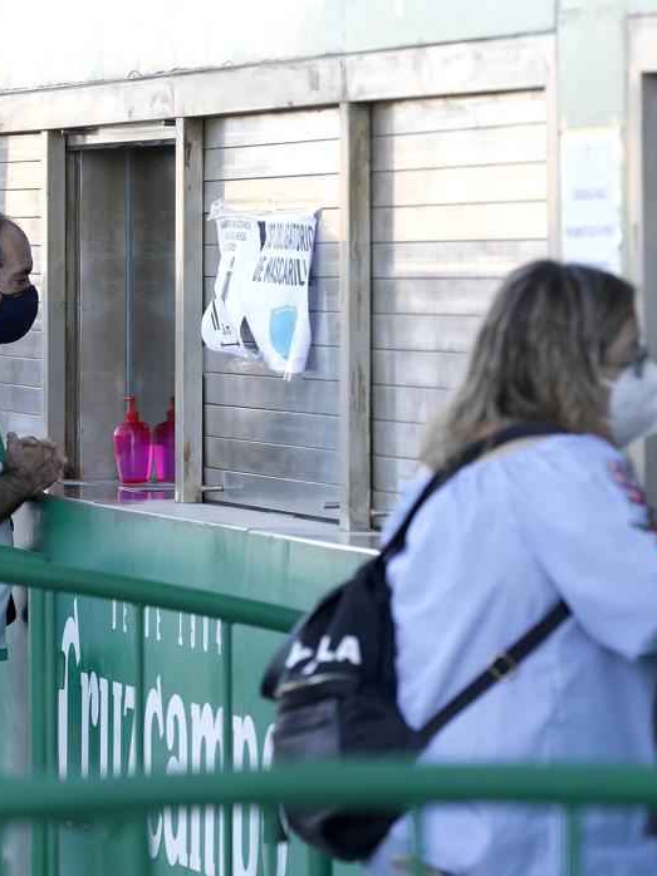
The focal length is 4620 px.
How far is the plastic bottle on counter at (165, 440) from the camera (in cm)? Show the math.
Opposite edges: (172, 396), (172, 483)
Actual size: about 27.0 cm
Apparent size = 483 - 396 = 87 px
Distance = focal length * actual size / apparent size = 4620 * 27.0 / 87 = 1433.8 cm
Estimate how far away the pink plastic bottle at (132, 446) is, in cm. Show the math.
Opposite edges: (132, 396), (131, 486)
Actual size: about 27.7 cm
Apparent size = sqrt((132 - 131)^2 + (486 - 396)^2) = 90 px
Distance = focal length * actual size / apparent size = 4620 * 27.7 / 90 = 1421.9 cm
